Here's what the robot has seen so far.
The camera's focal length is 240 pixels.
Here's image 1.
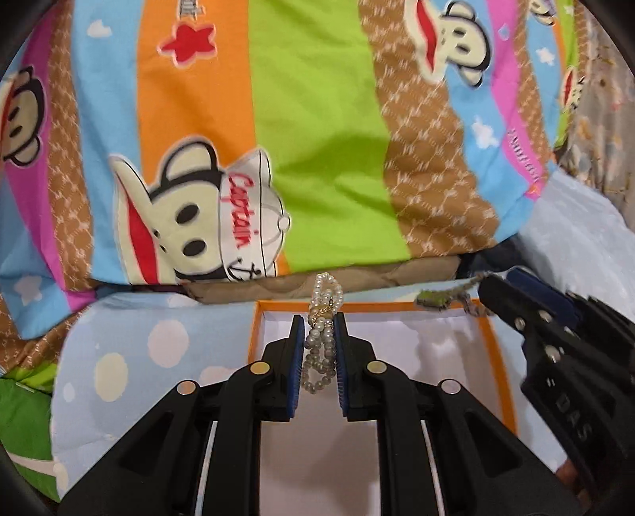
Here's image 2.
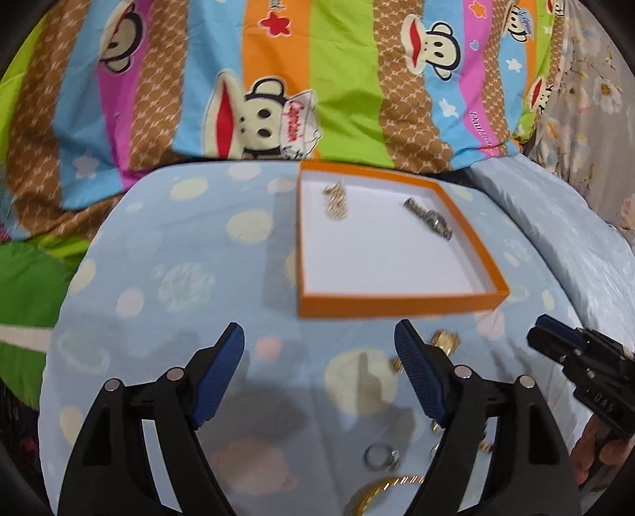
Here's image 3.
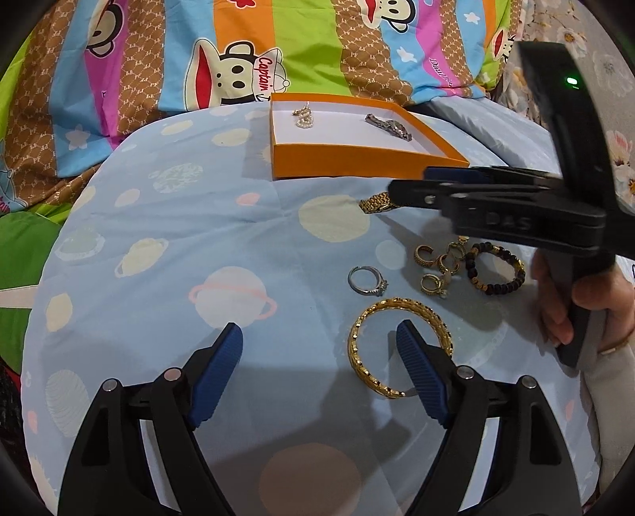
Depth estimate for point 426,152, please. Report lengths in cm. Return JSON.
{"estimate_cm": 28.5}
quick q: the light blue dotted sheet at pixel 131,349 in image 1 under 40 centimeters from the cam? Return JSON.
{"estimate": true}
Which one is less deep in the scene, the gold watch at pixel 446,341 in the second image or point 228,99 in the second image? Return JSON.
{"estimate": "gold watch at pixel 446,341 in the second image"}
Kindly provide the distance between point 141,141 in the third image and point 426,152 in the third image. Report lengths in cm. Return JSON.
{"estimate_cm": 40.5}
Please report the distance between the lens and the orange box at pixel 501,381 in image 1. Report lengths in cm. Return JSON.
{"estimate_cm": 14.7}
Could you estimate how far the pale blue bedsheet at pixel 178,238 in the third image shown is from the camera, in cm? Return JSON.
{"estimate_cm": 15.5}
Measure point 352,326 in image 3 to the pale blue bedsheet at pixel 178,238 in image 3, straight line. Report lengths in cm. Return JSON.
{"estimate_cm": 13.2}
